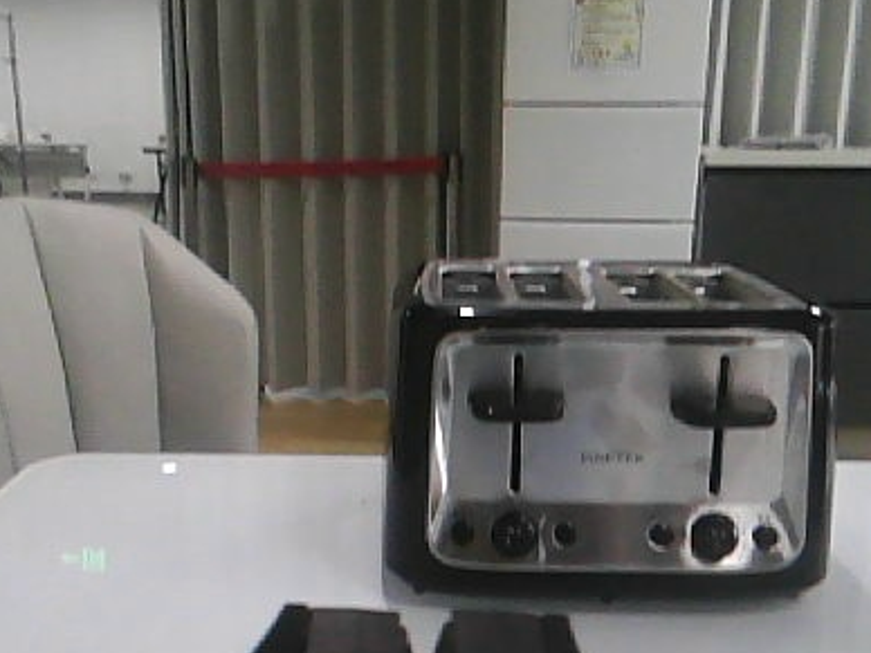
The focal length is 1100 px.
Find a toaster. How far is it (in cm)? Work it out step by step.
Pixel: (611, 427)
Endpoints: (391, 429), (831, 429)
Size in pixels = 831 - 391 = 440 px
True size ≈ 25.1 cm
Distance from the camera = focal length * true size / size in pixels = 1100 * 25.1 / 440 = 62.8 cm
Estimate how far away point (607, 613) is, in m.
0.647
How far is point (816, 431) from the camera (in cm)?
62.8
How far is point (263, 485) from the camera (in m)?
0.864
